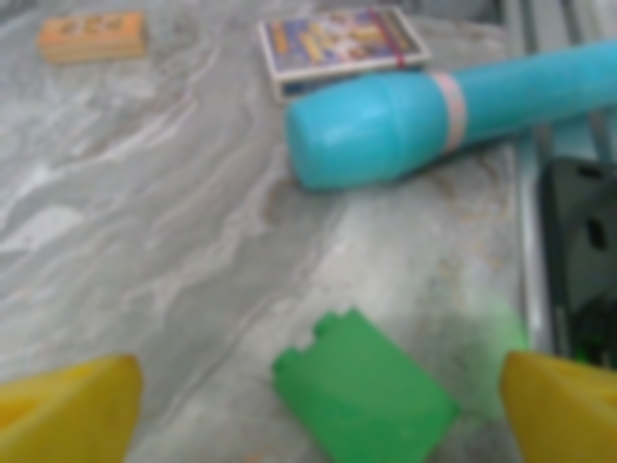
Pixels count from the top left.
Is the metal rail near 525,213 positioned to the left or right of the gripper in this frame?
Right
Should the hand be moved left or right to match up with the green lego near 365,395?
Right
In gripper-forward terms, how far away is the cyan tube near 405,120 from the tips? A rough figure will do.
3 inches
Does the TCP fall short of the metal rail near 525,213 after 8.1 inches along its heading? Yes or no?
No
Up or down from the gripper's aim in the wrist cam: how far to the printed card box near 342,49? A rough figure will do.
3 inches up
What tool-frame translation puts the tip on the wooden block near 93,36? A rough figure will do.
5 inches left; 3 inches up; 7 inches forward
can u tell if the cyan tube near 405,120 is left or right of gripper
Right
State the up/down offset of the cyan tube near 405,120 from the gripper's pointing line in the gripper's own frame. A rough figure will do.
2 inches up
